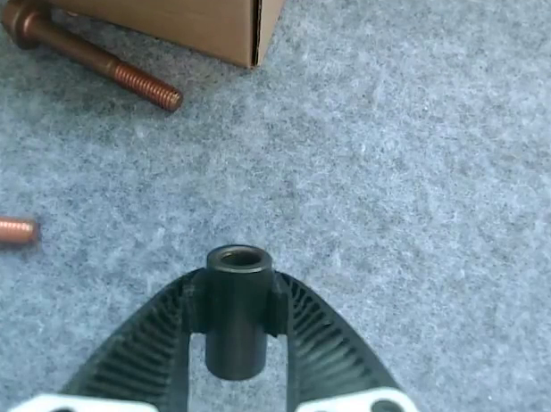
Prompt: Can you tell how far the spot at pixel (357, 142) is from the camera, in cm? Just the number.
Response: 16

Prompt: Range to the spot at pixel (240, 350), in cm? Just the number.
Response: 11

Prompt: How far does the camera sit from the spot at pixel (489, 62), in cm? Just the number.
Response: 17

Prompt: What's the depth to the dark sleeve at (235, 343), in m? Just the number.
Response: 0.11

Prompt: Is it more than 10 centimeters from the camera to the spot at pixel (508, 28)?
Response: Yes.

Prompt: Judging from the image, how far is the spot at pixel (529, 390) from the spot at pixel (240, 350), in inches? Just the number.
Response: 4

